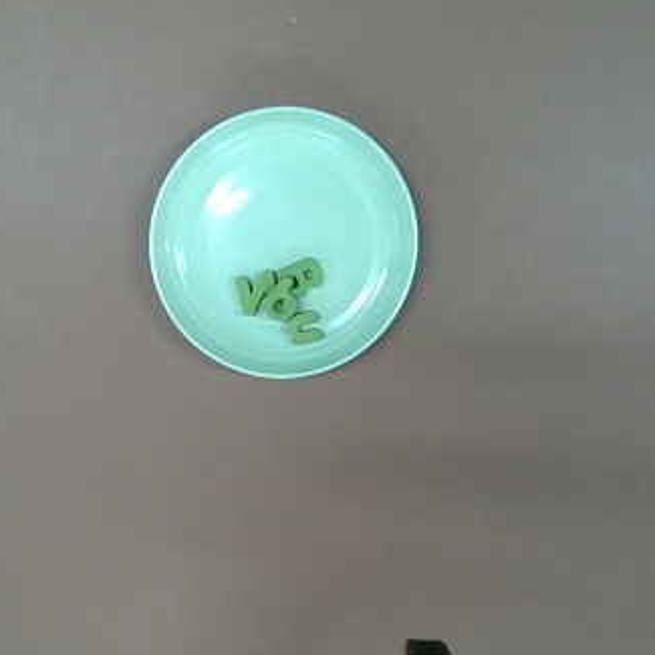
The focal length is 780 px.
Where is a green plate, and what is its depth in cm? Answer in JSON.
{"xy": [256, 182], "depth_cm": 59.5}
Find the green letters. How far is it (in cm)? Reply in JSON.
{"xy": [281, 297], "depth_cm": 60.2}
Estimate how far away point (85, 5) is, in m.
0.582
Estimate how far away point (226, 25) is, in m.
0.577
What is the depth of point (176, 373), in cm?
63.4
